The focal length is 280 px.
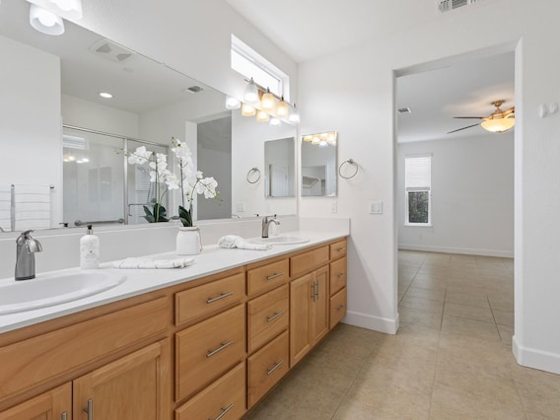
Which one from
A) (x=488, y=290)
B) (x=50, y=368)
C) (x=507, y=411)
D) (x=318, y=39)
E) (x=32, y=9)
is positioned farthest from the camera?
(x=488, y=290)

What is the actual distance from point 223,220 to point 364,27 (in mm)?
2038

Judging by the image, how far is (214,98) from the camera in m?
2.04

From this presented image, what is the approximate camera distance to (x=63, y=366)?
76 cm

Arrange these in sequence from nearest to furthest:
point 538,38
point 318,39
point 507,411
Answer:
point 507,411, point 538,38, point 318,39

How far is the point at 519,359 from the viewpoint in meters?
1.99

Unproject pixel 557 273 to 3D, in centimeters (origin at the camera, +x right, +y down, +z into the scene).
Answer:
(188, 43, 186)

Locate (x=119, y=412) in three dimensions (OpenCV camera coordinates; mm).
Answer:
(-504, 638, 883)

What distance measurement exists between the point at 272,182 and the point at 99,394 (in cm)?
210

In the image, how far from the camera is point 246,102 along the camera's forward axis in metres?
2.32

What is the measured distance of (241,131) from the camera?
7.67 ft

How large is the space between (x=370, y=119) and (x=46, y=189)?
242 cm

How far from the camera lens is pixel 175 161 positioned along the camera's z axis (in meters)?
1.72

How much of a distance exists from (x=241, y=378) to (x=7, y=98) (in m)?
1.55

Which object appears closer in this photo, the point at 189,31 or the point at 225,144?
the point at 189,31

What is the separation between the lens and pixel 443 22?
227 cm

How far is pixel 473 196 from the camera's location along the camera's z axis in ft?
20.0

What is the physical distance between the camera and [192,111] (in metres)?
1.87

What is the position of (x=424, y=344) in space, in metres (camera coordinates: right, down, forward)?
(1.19, 1.11, 2.28)

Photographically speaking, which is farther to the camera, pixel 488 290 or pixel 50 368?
pixel 488 290

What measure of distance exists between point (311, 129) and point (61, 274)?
2425 mm

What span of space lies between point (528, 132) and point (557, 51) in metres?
0.55

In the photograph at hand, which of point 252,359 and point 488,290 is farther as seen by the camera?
point 488,290
